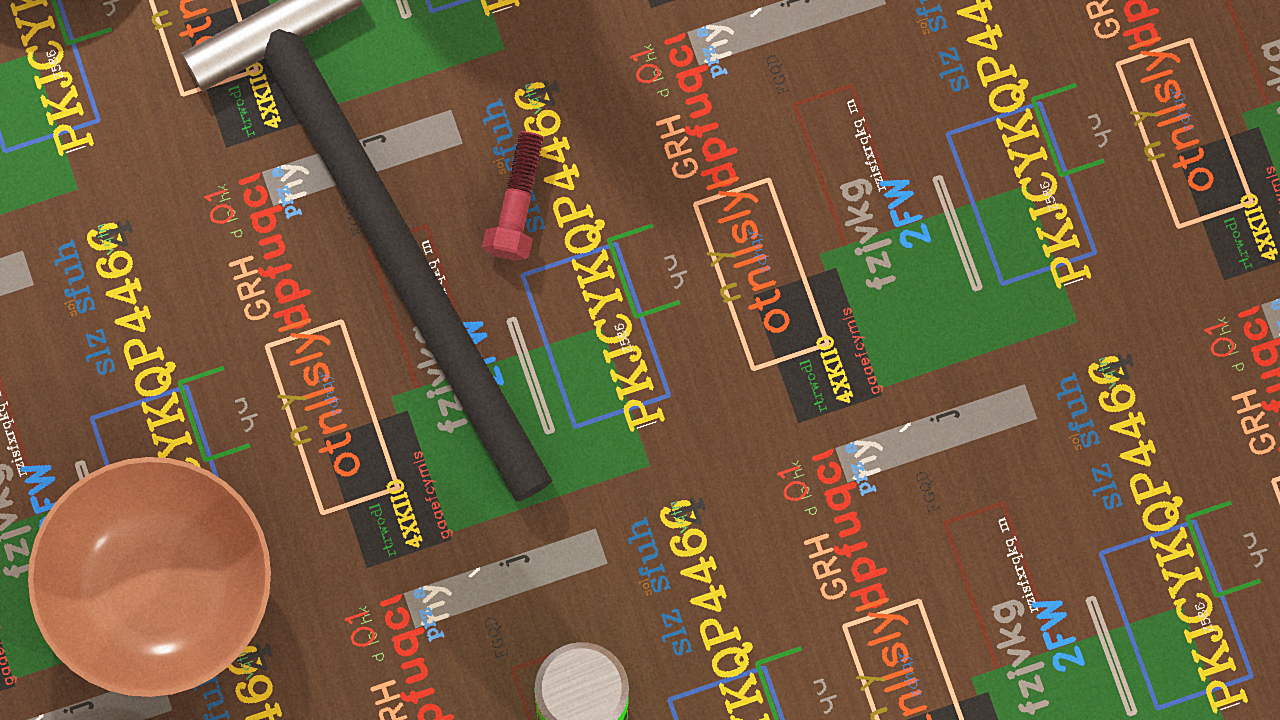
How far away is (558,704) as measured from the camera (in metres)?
2.75

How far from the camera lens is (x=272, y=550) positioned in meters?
2.91

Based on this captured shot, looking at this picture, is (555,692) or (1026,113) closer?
(555,692)

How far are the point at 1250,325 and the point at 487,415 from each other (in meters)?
0.46

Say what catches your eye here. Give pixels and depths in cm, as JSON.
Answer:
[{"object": "hammer", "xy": [373, 215], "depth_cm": 292.1}, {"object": "bowl", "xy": [149, 576], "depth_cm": 289.8}]

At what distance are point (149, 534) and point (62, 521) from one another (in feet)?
0.19

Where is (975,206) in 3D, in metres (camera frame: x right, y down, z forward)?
(0.202, -0.092, 2.951)

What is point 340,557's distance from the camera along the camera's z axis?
2906 millimetres

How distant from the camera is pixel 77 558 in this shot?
9.480ft

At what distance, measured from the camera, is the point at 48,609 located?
2.86 meters

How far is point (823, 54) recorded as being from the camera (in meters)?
2.97

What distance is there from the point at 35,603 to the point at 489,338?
0.32 meters

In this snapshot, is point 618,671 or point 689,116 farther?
point 689,116

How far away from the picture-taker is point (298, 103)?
2938 millimetres

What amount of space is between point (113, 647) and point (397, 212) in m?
0.31

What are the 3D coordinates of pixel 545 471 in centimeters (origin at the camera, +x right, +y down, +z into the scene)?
(-5.6, 6.6, 289.8)

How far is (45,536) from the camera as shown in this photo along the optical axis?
112.54 inches
